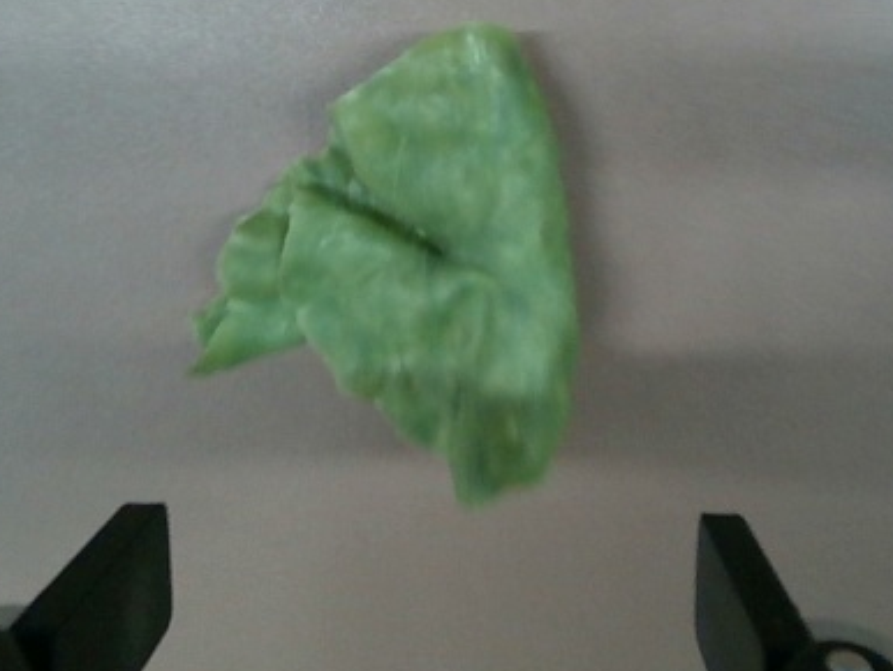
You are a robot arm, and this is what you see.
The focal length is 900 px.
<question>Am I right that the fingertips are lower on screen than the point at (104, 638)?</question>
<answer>No</answer>
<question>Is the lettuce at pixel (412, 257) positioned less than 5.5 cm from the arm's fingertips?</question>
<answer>No</answer>
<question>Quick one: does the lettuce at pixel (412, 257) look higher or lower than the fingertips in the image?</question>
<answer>Higher</answer>
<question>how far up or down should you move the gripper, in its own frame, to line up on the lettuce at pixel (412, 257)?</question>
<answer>4.6 cm up</answer>
